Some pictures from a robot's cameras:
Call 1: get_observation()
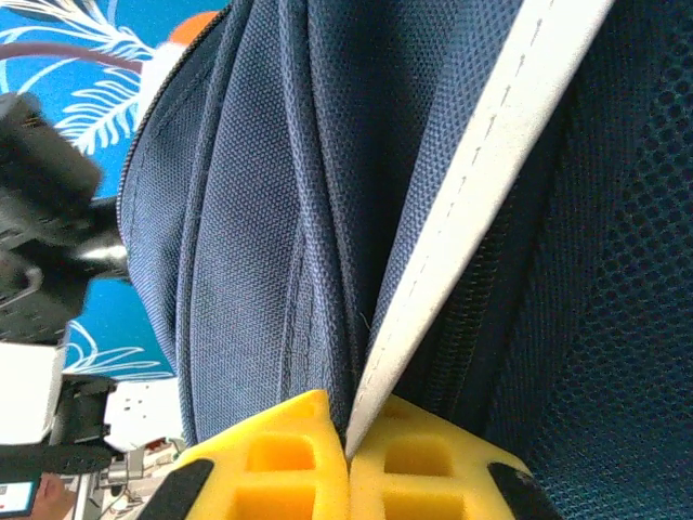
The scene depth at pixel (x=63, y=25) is 56 cm.
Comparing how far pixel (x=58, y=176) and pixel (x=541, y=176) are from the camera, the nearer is pixel (x=541, y=176).
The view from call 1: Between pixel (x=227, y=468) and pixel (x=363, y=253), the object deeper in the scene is pixel (x=363, y=253).
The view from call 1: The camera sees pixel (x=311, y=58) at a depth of 8 cm.
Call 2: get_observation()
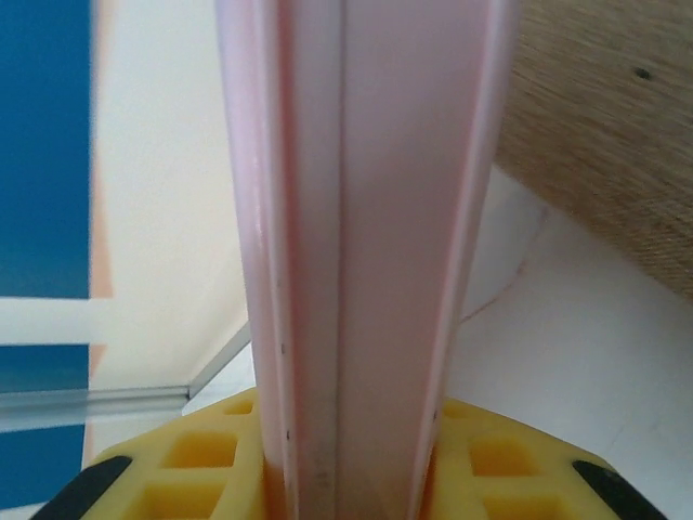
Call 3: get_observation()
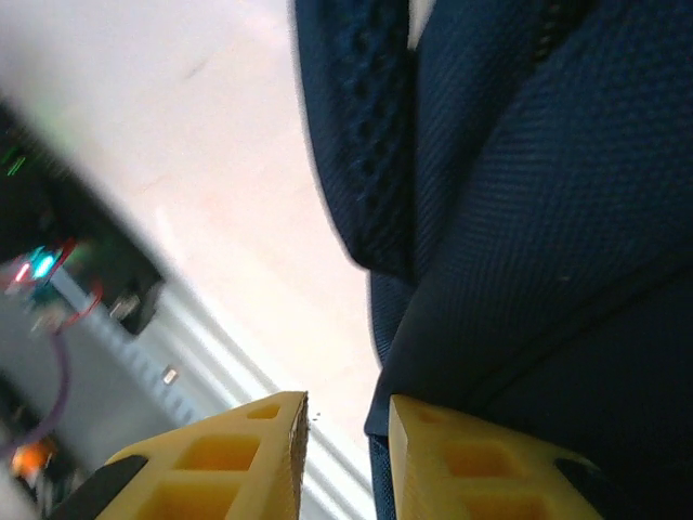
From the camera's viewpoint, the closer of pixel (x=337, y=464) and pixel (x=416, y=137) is pixel (x=416, y=137).
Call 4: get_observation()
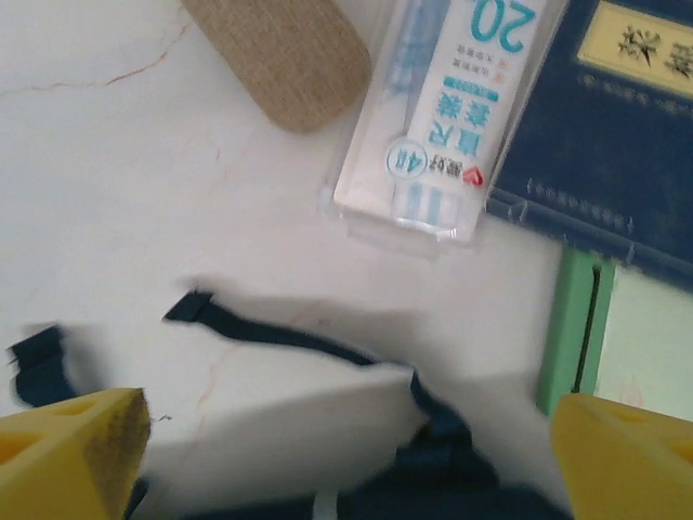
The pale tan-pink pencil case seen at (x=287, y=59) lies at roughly 22 cm from the camera.
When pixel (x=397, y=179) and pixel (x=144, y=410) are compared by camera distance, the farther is pixel (x=397, y=179).
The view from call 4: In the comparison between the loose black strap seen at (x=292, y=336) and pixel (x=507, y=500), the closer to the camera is pixel (x=507, y=500).
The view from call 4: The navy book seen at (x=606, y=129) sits 20 cm from the camera.
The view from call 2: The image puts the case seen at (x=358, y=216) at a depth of 5 cm.
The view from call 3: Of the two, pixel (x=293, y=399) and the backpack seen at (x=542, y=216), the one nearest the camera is the backpack seen at (x=542, y=216).
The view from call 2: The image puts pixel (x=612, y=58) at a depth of 9 cm.
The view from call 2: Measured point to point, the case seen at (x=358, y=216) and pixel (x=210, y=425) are 5 cm apart.
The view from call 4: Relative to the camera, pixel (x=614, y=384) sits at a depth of 21 cm.
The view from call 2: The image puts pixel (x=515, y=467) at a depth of 7 cm.
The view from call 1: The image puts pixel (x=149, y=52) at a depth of 61 cm.
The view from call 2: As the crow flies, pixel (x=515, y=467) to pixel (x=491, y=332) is 8 cm.
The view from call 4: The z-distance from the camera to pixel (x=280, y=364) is 23 cm.
